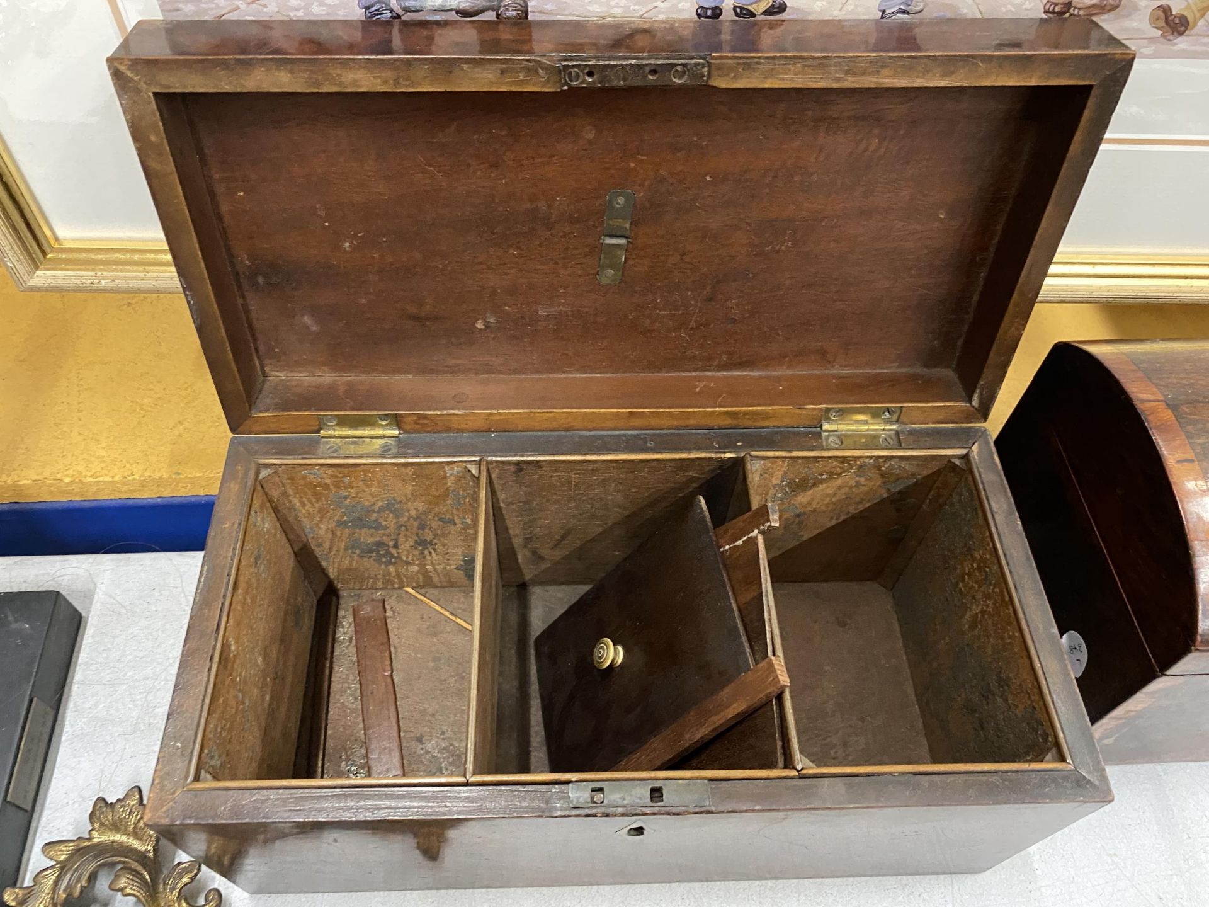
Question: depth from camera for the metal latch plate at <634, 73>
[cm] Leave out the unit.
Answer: 38.4

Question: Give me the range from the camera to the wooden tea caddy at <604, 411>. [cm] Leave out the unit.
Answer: 48.5

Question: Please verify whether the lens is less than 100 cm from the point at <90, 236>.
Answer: yes

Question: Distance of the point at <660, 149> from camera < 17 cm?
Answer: no

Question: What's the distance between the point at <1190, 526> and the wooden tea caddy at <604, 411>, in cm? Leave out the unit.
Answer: 21.7

